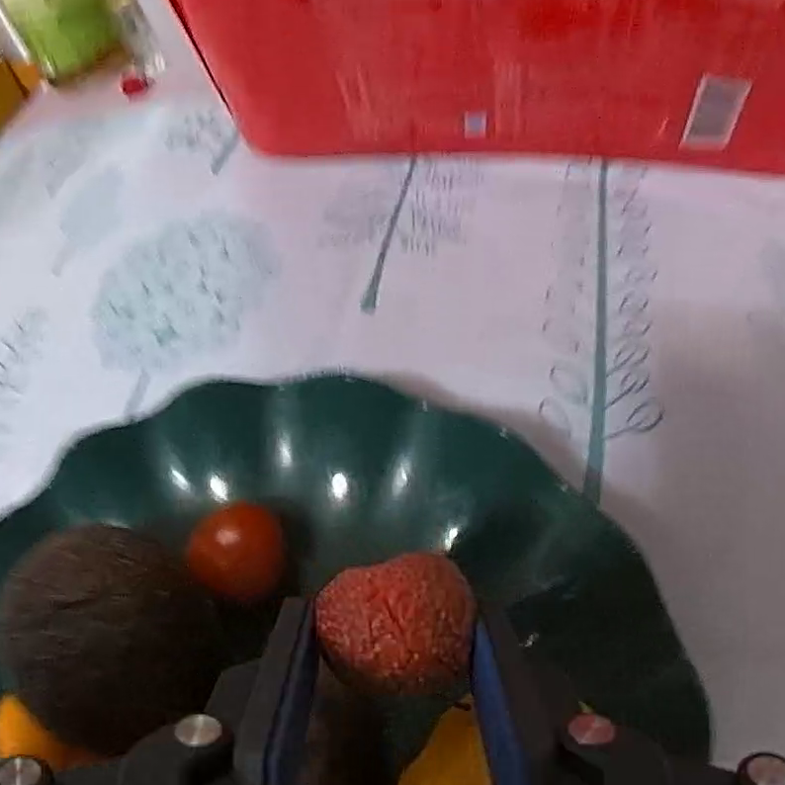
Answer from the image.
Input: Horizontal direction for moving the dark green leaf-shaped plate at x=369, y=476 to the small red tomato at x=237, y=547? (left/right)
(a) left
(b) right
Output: a
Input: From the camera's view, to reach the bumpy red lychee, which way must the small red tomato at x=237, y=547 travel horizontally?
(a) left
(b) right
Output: b
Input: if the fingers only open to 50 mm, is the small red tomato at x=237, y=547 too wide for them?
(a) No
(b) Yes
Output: a
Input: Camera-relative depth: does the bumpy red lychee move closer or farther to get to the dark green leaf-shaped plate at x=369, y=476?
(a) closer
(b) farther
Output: b
